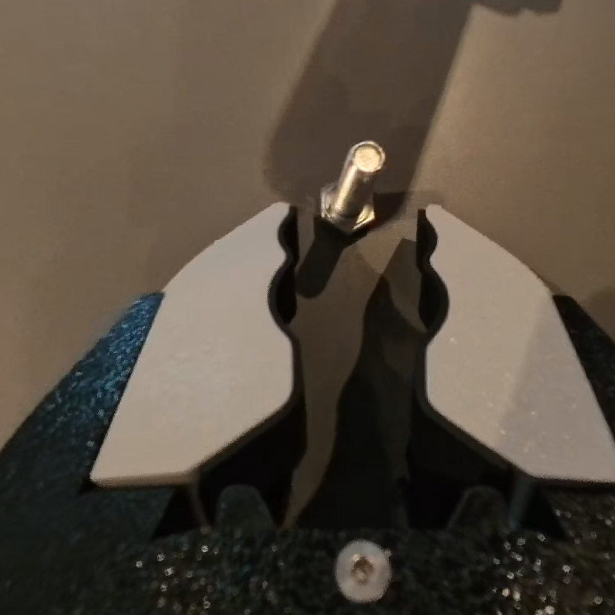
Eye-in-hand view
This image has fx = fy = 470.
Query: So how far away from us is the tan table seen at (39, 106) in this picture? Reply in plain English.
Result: The distance from the camera to the tan table seen at (39, 106) is 14.6 centimeters.
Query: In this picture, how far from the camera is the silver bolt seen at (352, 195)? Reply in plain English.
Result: The silver bolt seen at (352, 195) lies at roughly 12.3 centimeters from the camera.
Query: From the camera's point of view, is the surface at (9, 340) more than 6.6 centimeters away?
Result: yes
